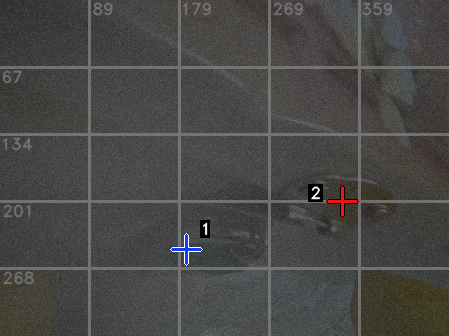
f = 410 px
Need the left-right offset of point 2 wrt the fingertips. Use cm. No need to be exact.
2 right
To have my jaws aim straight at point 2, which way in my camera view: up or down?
up
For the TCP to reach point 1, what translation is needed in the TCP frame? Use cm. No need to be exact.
0 left; 1 up; 0 forward
